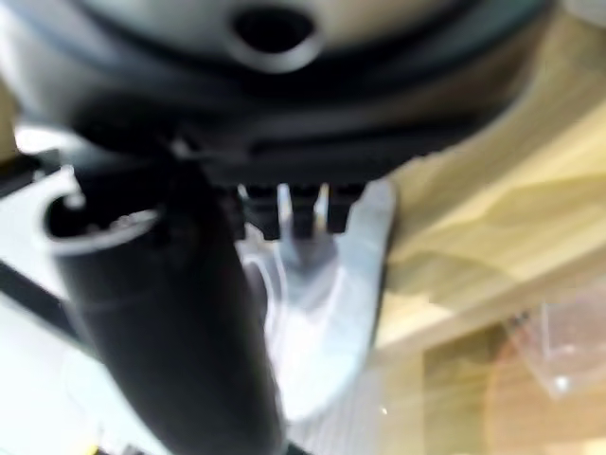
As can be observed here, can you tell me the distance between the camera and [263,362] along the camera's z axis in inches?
3.18

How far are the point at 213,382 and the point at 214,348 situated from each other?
0.033ft

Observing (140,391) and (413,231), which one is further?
(413,231)

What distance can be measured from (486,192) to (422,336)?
7.9 centimetres

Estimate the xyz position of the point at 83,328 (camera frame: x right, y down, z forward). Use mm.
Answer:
(-46, 19, 60)

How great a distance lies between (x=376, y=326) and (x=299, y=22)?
0.500ft

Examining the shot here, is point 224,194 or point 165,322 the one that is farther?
point 224,194

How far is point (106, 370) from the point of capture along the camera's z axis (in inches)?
2.59

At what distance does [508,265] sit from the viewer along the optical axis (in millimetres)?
108

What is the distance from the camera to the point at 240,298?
7.1cm

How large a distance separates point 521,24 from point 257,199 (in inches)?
4.16

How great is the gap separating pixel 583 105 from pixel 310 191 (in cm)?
12.1

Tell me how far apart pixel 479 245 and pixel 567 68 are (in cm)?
10.4

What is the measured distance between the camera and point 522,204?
4.70 inches

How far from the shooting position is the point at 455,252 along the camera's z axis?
0.461 feet

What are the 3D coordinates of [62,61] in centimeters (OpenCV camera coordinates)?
(-3.8, -2.8, 4.4)

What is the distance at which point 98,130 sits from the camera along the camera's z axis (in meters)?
0.052

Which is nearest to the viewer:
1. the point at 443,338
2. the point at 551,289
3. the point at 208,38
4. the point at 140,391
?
the point at 208,38

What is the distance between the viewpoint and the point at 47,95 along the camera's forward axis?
0.048 metres

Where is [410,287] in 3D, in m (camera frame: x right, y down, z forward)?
(0.060, 0.028, 0.158)

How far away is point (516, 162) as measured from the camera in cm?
13.7

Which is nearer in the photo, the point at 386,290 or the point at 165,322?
the point at 165,322

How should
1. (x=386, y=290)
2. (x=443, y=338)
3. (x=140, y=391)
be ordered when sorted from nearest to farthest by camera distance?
(x=140, y=391), (x=443, y=338), (x=386, y=290)
